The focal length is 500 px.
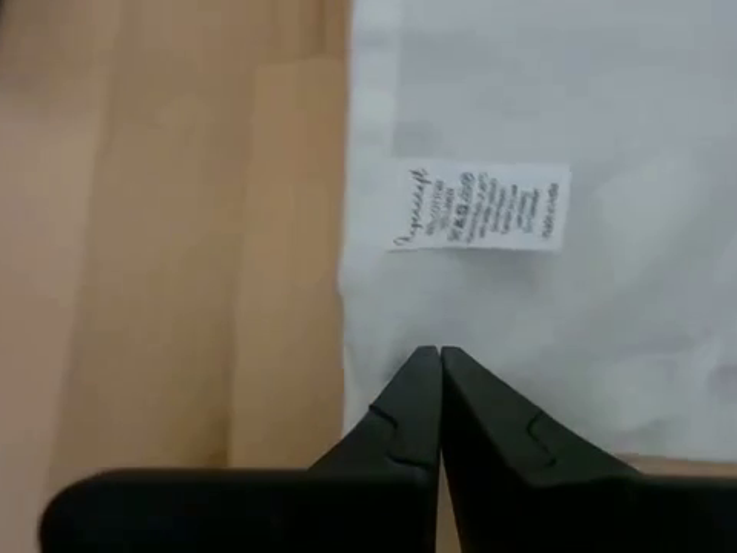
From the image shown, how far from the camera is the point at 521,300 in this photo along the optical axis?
0.394ft

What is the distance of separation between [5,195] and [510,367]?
0.512 feet

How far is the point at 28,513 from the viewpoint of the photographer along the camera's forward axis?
5.10 inches

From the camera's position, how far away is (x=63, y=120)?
160 millimetres

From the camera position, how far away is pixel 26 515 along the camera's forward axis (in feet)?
0.425

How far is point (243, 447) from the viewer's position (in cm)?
12.4

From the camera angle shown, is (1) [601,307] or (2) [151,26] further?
(2) [151,26]

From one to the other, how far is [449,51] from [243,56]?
0.206 ft

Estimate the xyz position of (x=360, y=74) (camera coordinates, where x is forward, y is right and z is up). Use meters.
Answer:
(0.142, -0.002, 0.057)

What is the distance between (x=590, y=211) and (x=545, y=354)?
0.126 ft

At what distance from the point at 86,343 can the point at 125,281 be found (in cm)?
1.9

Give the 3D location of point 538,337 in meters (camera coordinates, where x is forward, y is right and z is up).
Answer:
(0.117, 0.041, -0.015)

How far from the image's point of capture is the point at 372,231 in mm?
129

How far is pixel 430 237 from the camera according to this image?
0.125 m

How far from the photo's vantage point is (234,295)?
0.441 feet

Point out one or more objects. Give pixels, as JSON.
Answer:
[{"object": "white printed label", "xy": [482, 206]}]

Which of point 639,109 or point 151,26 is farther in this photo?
point 151,26

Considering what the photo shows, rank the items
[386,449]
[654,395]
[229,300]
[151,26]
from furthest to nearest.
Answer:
[151,26] > [229,300] > [654,395] > [386,449]
